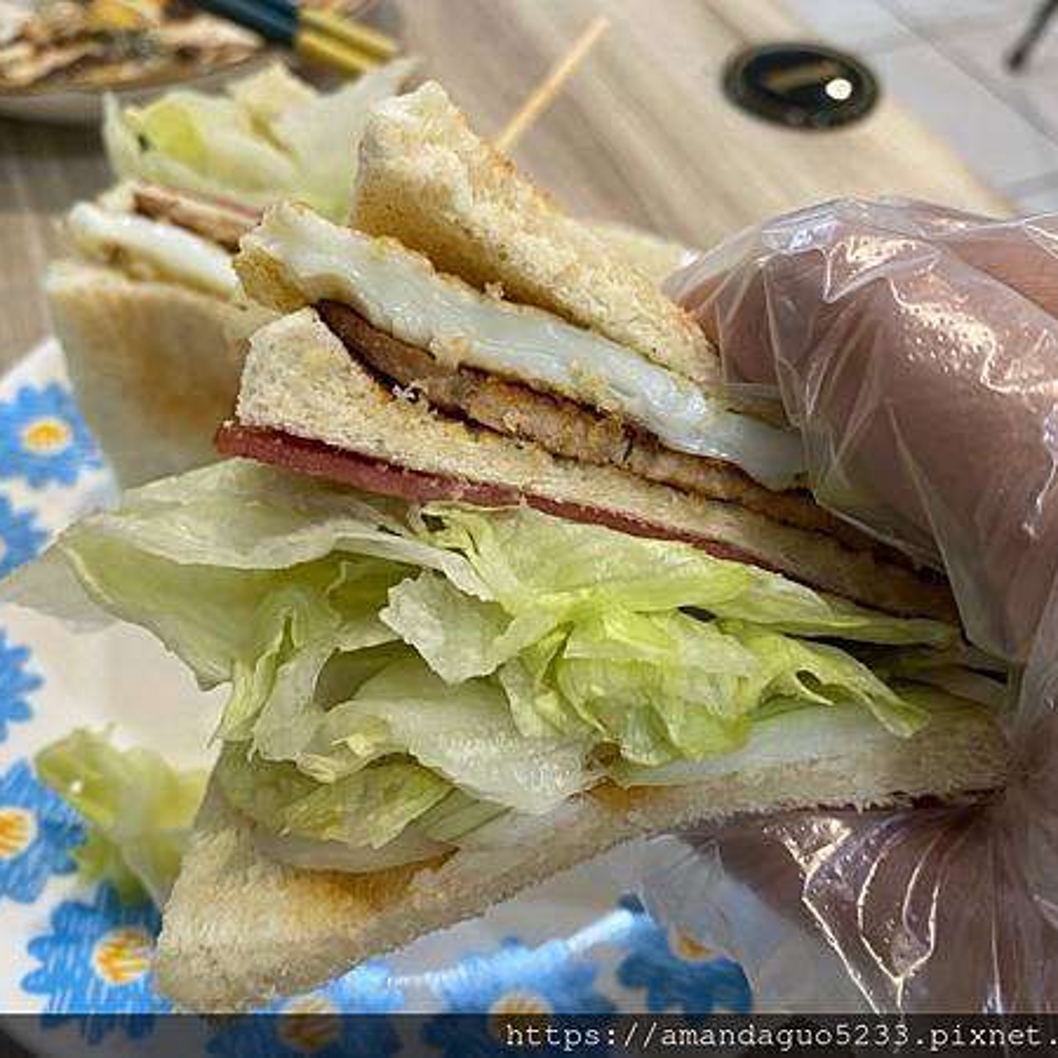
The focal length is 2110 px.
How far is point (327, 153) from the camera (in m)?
0.391
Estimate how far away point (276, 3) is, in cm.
44.5
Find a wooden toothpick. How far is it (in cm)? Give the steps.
Pixel: (551, 85)
Edge pixels: (497, 149), (605, 17)
Size in the image = sqrt((605 - 497)**2 + (149 - 17)**2) = 171 px
Physical size ~ 3.4 cm
Depth = focal length * physical size / size in the image = 2110 * 3.4 / 171 = 42.0 cm
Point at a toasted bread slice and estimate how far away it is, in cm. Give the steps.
Pixel: (393, 908)
Edge pixels: (161, 951), (1000, 739)
Size in the image = sqrt((1000 - 161)**2 + (951 - 739)**2) = 865 px
Physical size ~ 10.8 cm
Depth = focal length * physical size / size in the image = 2110 * 10.8 / 865 = 26.3 cm
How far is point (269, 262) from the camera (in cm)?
25.5
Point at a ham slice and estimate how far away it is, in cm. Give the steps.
Pixel: (438, 487)
Edge pixels: (217, 436), (772, 567)
Size in the image = sqrt((772 - 217)**2 + (567 - 436)**2) = 570 px
Physical size ~ 6.9 cm
Depth = focal length * physical size / size in the image = 2110 * 6.9 / 570 = 25.5 cm
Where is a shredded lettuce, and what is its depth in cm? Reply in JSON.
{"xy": [480, 654], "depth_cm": 25.2}
